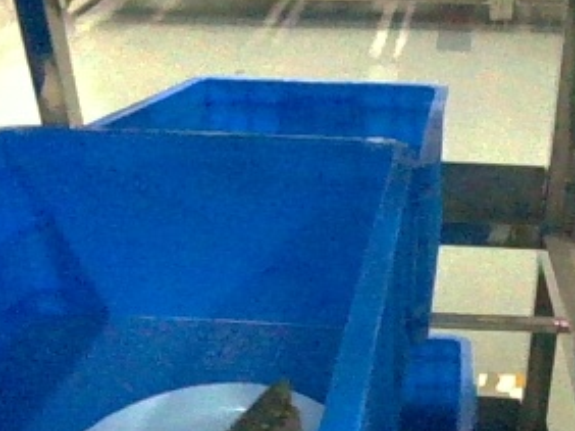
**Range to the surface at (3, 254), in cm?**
Approx. 68.4 cm

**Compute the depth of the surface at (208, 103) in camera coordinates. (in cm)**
Approx. 110.4 cm

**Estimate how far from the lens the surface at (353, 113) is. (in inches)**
Approx. 42.7 in

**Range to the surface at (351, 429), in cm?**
Approx. 30.4 cm

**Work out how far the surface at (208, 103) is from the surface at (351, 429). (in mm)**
Approx. 841 mm

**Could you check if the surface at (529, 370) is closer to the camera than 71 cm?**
No

